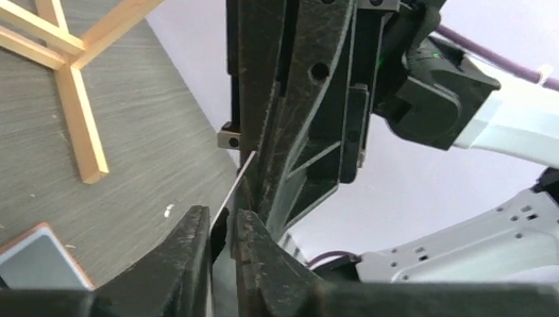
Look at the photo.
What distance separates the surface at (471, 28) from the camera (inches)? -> I'd estimate 27.3 inches.
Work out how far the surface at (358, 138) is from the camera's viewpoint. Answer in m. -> 0.228 metres from the camera.
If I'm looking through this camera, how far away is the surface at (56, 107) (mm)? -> 428 millimetres or so.
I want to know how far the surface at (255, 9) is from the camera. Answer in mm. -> The surface at (255, 9) sits about 199 millimetres away.
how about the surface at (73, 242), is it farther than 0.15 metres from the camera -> yes
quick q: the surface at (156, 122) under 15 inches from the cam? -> no
